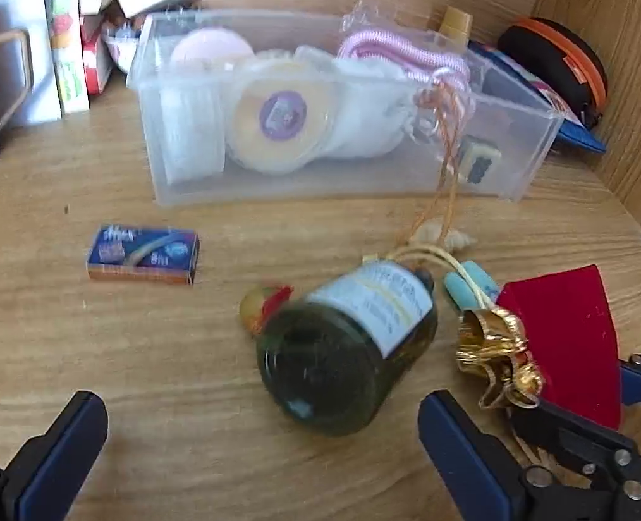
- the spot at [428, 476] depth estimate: 12.0 centimeters
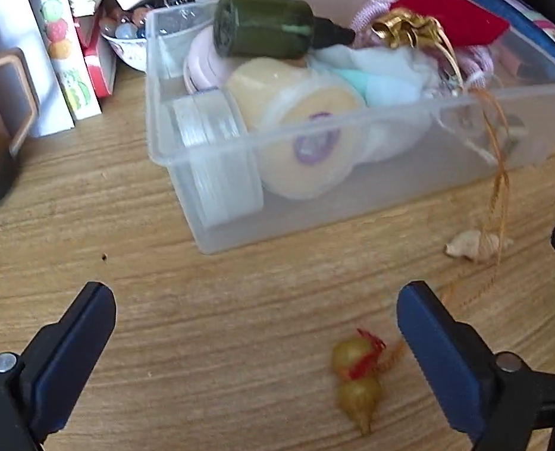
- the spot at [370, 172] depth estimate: 16.9 centimeters
